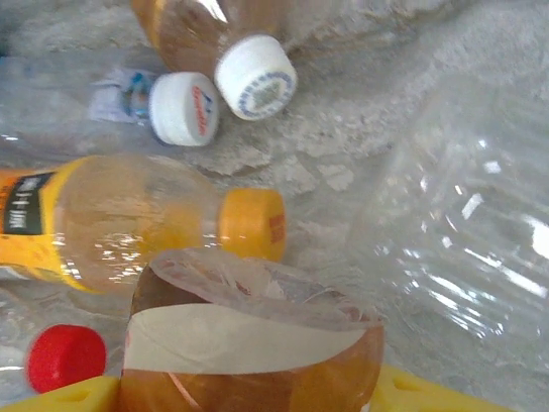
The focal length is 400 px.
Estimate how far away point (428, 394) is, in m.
0.077
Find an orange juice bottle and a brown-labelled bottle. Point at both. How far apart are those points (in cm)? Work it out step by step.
Orange juice bottle: pixel (39, 221), depth ≈ 15.7 cm
Brown-labelled bottle: pixel (250, 404), depth ≈ 6.2 cm
Gap in the image plane ≈ 8.7 cm
Depth gap = 15.7 − 6.2 = 9.5 cm
Straight-line distance = √(gap in the image plane² + depth gap²) = √(8.7² + 9.5²) = 12.9 cm
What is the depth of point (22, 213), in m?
0.163
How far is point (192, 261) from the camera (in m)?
0.085
